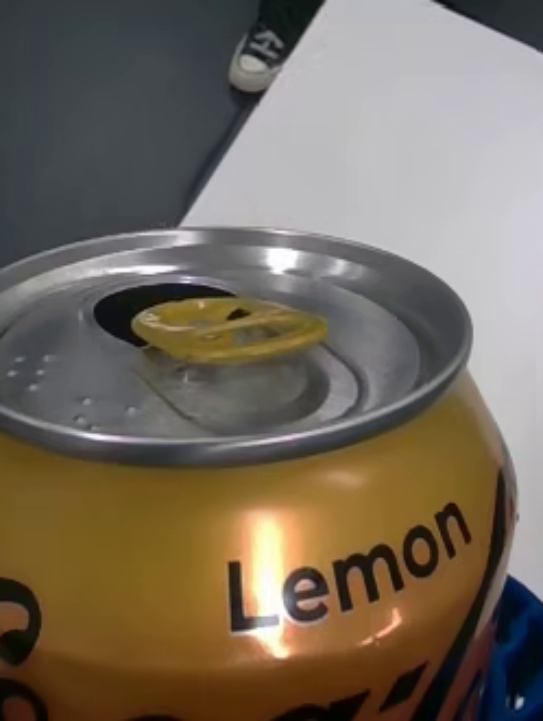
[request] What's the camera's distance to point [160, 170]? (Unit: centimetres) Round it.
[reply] Roughly 144 centimetres.
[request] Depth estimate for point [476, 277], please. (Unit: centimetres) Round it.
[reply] Roughly 59 centimetres.
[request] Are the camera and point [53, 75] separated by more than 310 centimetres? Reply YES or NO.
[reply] NO.
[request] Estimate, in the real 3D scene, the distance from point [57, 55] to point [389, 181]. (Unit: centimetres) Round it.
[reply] Roughly 109 centimetres.
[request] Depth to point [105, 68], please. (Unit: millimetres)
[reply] Roughly 1501 millimetres.
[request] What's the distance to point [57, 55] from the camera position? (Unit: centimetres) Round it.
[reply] Roughly 150 centimetres.
